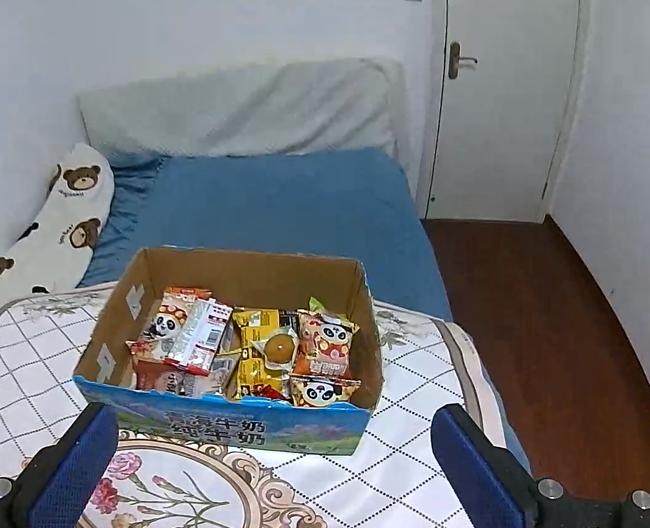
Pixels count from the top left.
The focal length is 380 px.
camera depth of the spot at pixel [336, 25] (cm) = 140.7
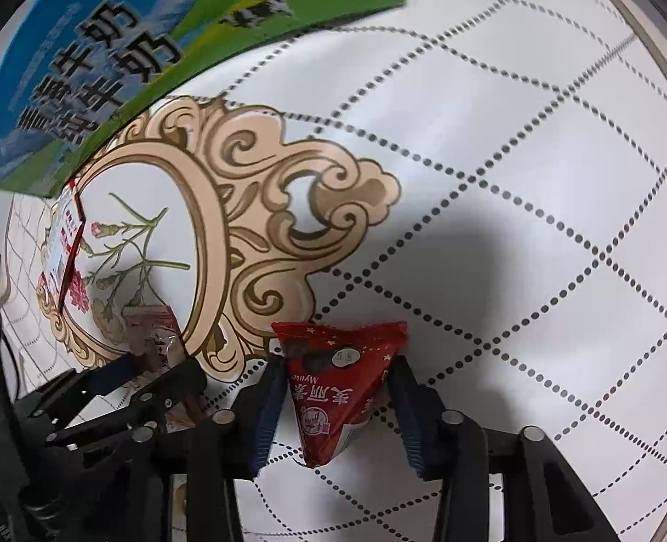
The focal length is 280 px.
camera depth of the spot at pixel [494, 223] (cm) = 9.1
